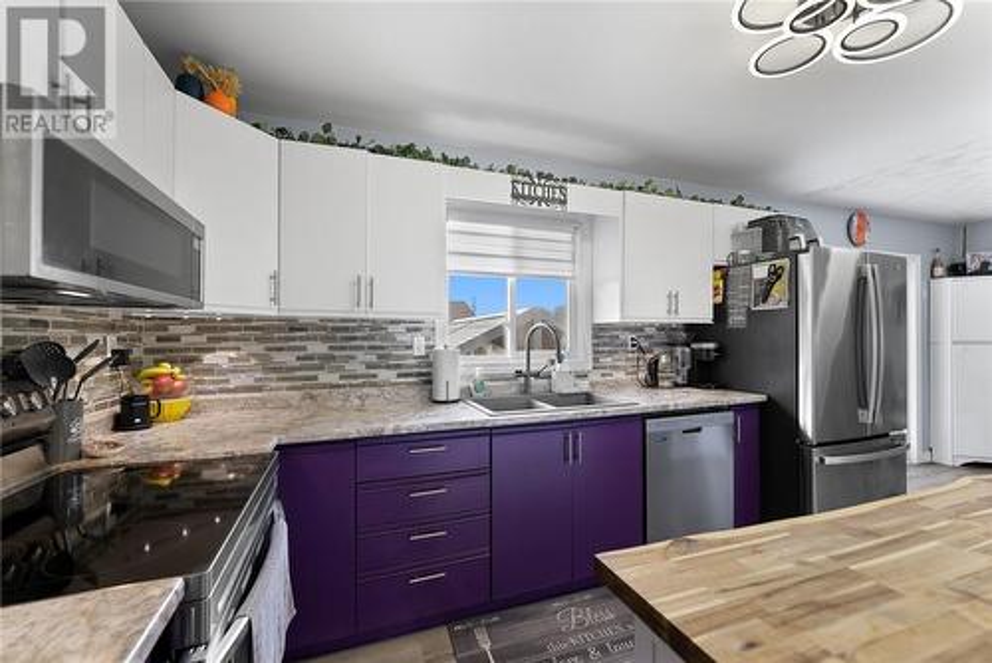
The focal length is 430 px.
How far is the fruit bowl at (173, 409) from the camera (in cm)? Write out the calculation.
Endpoints: (151, 412), (191, 407)
Real span ~ 16.7 cm
Apparent span = sqrt((191 - 151)**2 + (412 - 407)**2) = 40 px
Distance from the camera = focal length * real span / apparent span = 430 * 16.7 / 40 = 179.5 cm
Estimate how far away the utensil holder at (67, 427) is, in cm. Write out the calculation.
Endpoints: (64, 399), (64, 462)
Real span ~ 19.3 cm
Apparent span = 462 - 399 = 63 px
Distance from the camera = focal length * real span / apparent span = 430 * 19.3 / 63 = 131.7 cm
